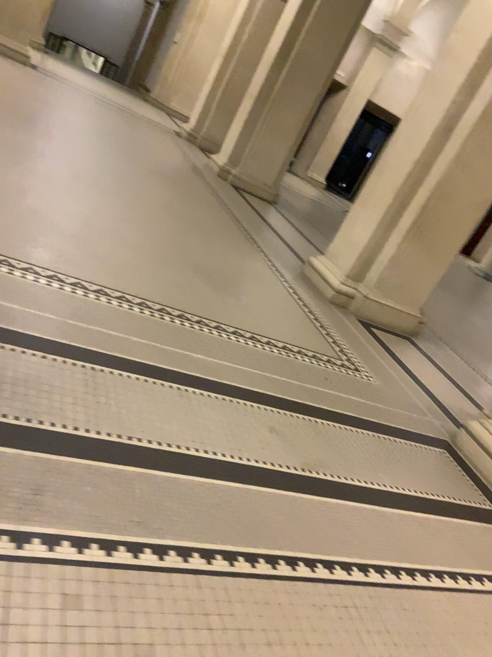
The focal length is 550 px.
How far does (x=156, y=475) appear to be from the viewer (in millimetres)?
1953

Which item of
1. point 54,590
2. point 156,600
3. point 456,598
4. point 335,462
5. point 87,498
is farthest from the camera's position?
point 335,462

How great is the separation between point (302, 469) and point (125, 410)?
2.74 ft

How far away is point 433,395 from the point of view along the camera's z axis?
4.20 metres

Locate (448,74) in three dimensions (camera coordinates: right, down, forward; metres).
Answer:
(1.70, -2.07, 4.58)

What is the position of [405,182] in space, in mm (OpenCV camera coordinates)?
(1422, -1239, 4863)

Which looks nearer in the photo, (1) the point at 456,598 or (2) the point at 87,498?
(2) the point at 87,498

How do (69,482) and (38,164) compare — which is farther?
(38,164)

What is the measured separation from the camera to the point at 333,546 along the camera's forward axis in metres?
2.05

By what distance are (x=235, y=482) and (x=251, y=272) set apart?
2845 mm

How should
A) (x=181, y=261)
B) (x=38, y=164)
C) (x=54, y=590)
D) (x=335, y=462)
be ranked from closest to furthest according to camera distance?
1. (x=54, y=590)
2. (x=335, y=462)
3. (x=181, y=261)
4. (x=38, y=164)

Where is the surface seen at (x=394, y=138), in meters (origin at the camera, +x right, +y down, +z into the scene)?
(1.33, -1.63, 4.88)

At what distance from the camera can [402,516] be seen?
2.44 metres

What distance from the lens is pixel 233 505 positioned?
199cm

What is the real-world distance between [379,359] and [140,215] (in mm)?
2332

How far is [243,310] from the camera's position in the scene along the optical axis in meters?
3.88

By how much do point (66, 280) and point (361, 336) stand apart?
259cm

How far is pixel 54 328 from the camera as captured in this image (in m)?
2.47

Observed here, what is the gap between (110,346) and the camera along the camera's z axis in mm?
2568

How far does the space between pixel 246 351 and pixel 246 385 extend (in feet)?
1.31

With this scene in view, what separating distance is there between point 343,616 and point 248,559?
0.35 metres

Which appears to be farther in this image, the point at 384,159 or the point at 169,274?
the point at 384,159

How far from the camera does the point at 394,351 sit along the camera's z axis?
4703 millimetres
